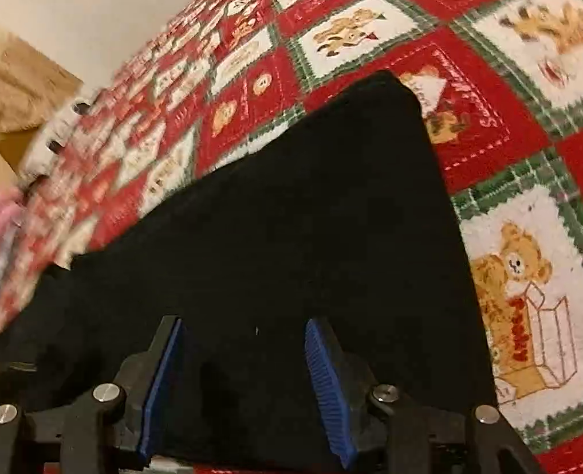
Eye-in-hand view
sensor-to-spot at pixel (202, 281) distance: 186 millimetres
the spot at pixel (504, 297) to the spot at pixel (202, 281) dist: 147 millimetres
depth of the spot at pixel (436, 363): 103 millimetres
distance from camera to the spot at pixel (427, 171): 139 millimetres
